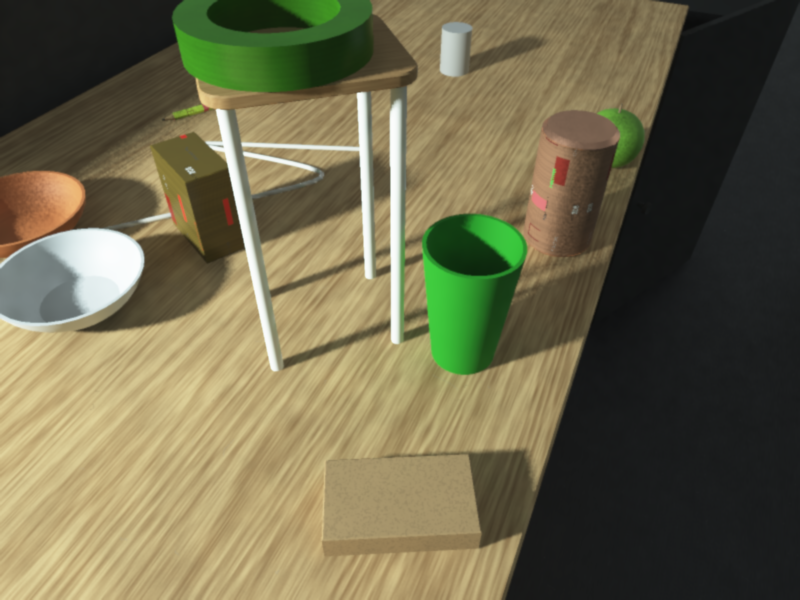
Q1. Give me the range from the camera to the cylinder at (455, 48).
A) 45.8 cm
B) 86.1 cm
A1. B) 86.1 cm

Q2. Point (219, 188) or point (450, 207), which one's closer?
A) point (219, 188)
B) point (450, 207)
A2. A) point (219, 188)

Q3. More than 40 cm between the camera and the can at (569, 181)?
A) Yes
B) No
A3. A) Yes

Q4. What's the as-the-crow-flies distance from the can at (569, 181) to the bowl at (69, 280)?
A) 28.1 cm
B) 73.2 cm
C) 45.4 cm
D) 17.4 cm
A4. C) 45.4 cm

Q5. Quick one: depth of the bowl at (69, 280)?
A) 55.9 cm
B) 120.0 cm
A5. A) 55.9 cm

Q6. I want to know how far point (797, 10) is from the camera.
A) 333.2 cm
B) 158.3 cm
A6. A) 333.2 cm

